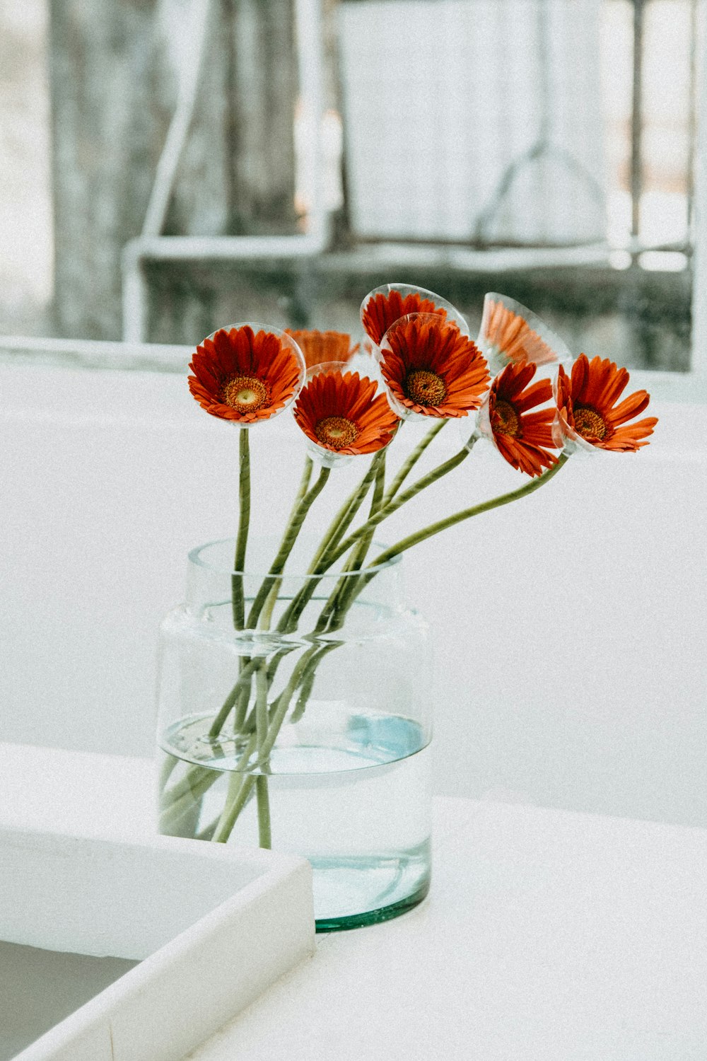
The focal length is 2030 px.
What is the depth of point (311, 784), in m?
1.30
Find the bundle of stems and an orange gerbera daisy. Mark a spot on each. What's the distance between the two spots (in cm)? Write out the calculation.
Bundle of stems: pixel (262, 672), depth ≈ 129.7 cm
Orange gerbera daisy: pixel (246, 373), depth ≈ 126.2 cm
Offset in the image plane ≈ 18.7 cm
Depth offset = 129.7 − 126.2 = 3.5 cm
Straight-line distance = √(offset in the image plane² + depth offset²) = √(18.7² + 3.5²) = 19.0 cm
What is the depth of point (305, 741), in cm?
130.7
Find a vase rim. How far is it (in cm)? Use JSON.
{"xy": [288, 574], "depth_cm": 134.0}
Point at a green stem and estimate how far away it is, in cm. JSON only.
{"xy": [264, 749], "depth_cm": 130.2}
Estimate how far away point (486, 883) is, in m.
1.41
